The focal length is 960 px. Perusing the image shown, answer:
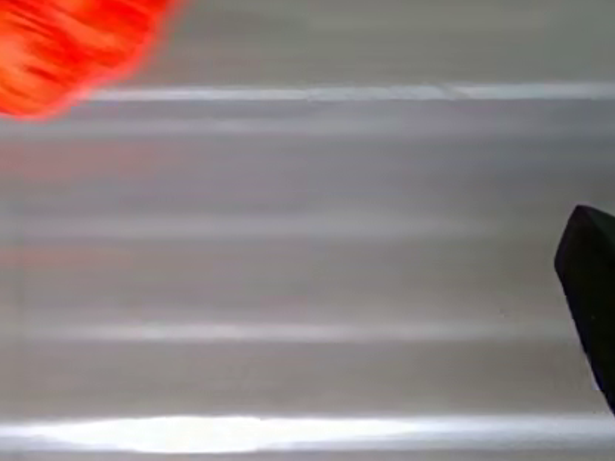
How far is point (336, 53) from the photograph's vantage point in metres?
0.257

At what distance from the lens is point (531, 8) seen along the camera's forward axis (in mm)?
266

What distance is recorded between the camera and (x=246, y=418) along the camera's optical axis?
0.248m

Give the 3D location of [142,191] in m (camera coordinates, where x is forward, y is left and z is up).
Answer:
(0.247, 0.044, 0.010)

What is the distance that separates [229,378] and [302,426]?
0.022 m

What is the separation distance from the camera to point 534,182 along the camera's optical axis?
26.3cm

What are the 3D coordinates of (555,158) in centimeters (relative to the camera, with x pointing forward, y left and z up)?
(26.4, -6.2, 1.8)

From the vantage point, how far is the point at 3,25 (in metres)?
0.161

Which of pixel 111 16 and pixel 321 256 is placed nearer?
pixel 111 16

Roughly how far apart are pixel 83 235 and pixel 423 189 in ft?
0.293

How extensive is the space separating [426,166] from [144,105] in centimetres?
7.5

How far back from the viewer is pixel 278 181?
25.2 cm

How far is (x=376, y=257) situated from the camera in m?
0.255

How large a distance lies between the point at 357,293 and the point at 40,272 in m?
0.083

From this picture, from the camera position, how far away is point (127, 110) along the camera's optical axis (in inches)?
9.77

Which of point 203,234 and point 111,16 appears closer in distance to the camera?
point 111,16

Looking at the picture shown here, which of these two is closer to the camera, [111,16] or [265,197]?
[111,16]
